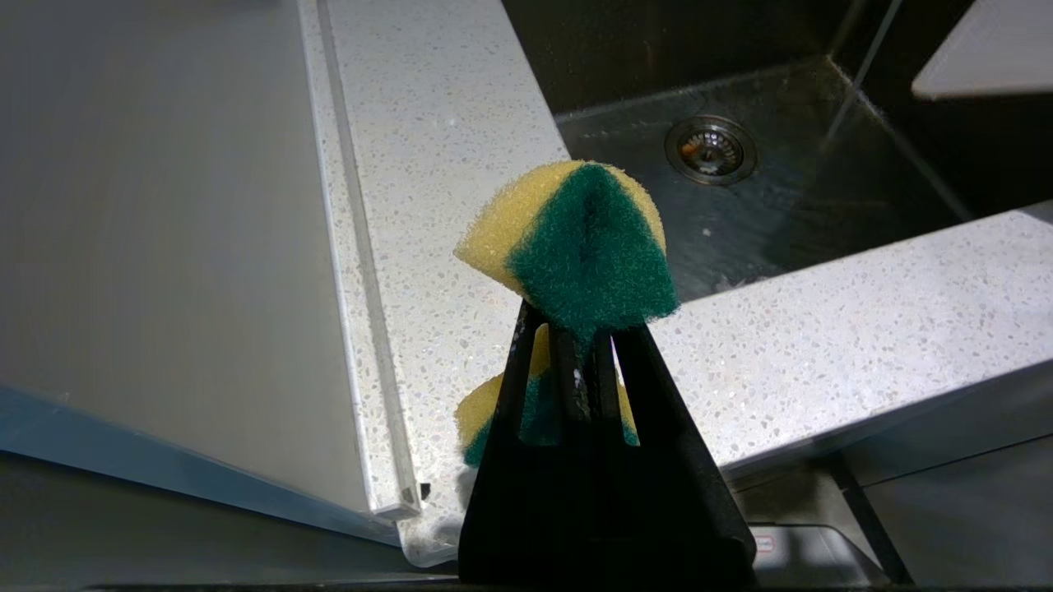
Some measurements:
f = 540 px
Query: narrower than 0.07 m, the drain at (x=711, y=153)?
Result: No.
